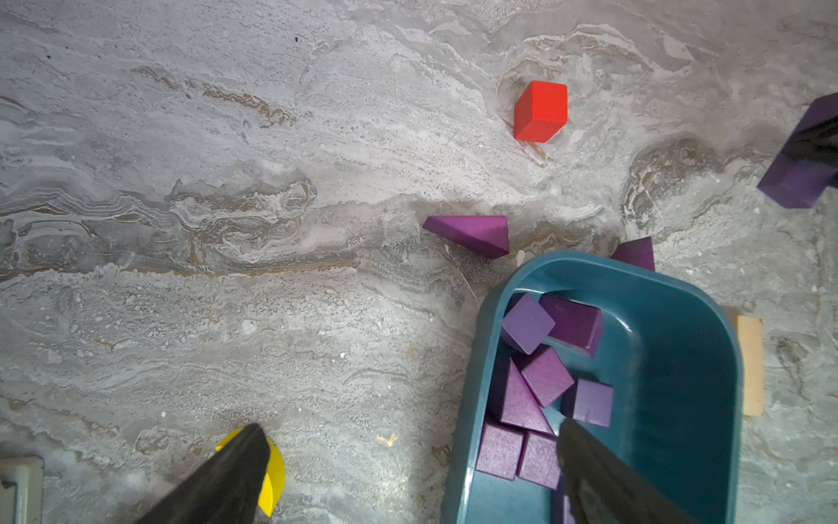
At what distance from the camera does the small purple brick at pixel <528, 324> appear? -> About 7.9 in
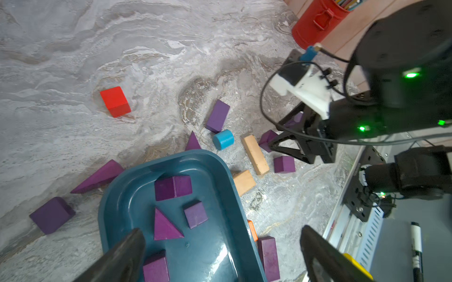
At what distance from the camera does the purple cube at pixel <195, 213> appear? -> About 9.6 in
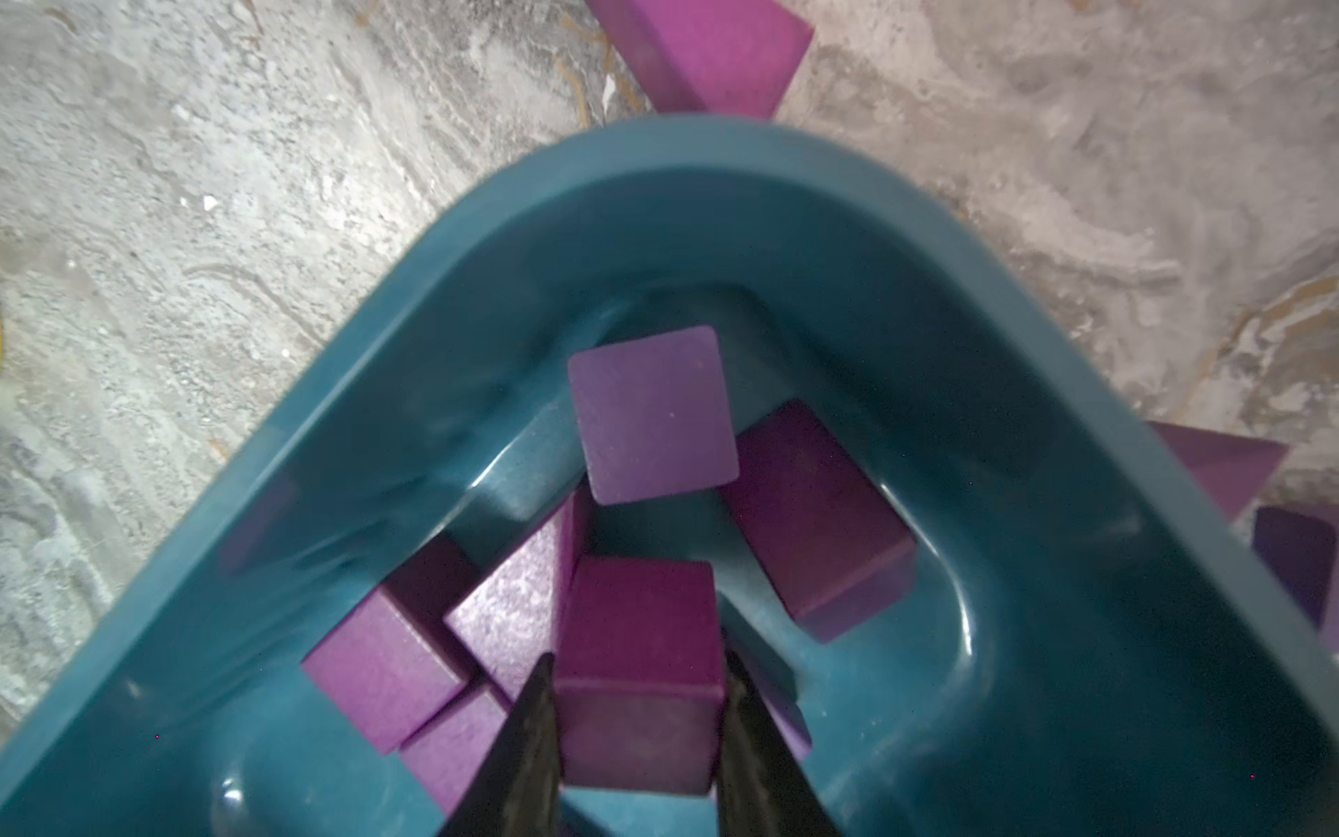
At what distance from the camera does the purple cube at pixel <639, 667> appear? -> About 3.1 in
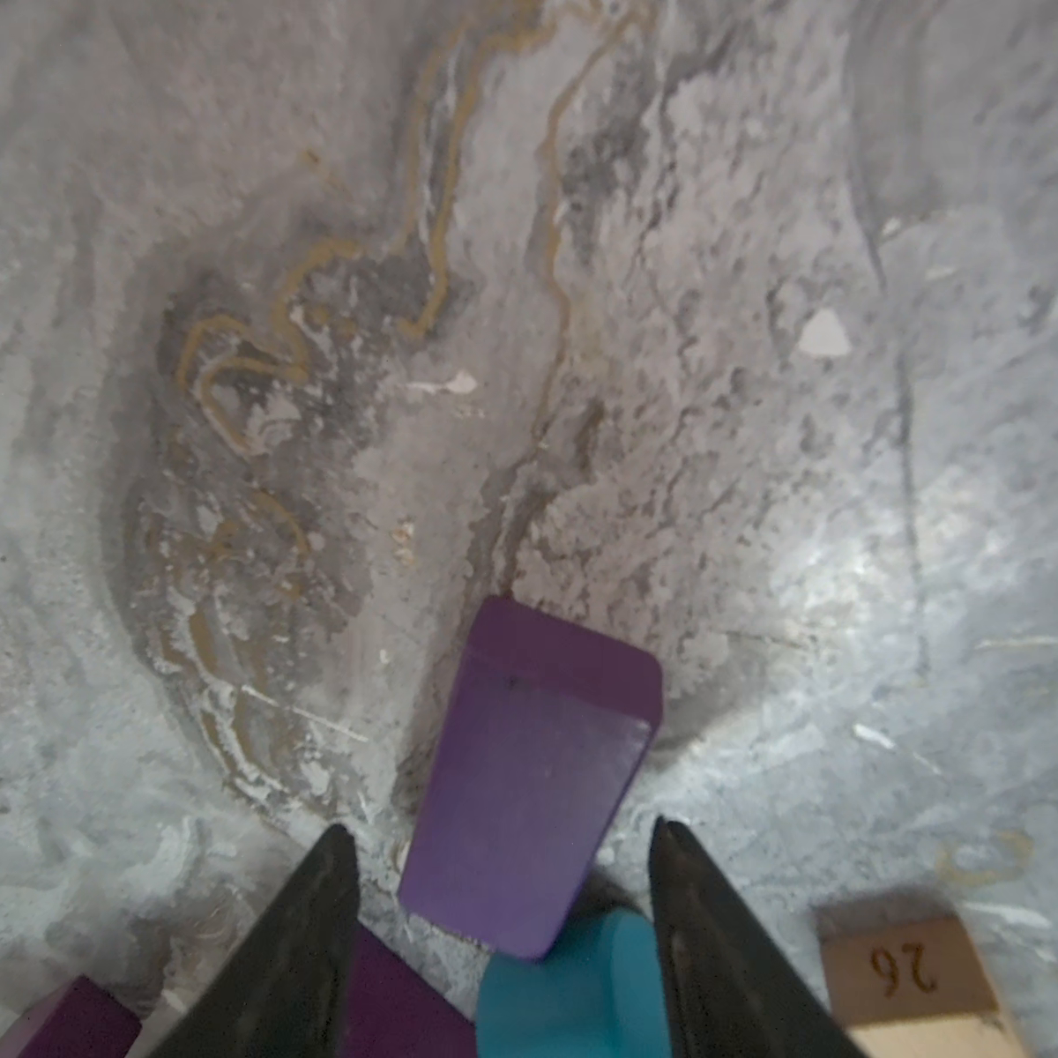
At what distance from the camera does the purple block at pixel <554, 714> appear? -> About 3.4 in
